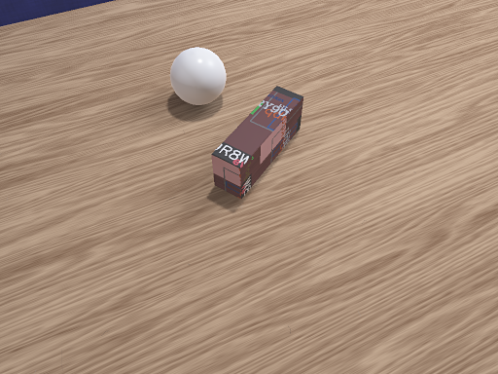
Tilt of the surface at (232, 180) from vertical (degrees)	0
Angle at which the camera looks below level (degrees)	52
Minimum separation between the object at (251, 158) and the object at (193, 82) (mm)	64
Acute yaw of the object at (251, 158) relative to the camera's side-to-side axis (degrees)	57
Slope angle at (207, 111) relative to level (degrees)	0
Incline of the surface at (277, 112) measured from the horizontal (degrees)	0
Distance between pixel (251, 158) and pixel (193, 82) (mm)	131
